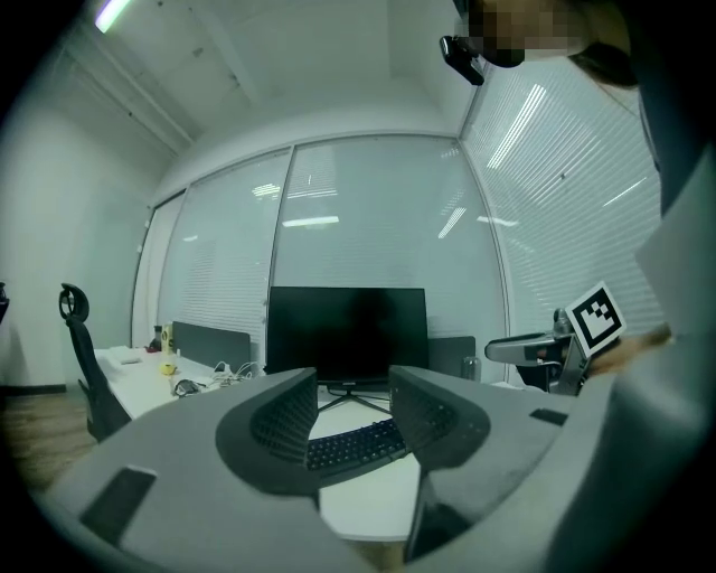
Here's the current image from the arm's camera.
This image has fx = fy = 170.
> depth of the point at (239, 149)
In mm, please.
It's about 1122 millimeters away.
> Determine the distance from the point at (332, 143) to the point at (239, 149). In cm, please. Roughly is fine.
Just about 95 centimeters.
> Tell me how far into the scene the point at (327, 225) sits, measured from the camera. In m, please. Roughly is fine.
The point at (327, 225) sits about 0.89 meters away.
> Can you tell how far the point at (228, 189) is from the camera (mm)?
Approximately 1061 millimeters.
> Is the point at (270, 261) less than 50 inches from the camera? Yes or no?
yes
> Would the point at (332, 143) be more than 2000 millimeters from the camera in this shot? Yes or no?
no
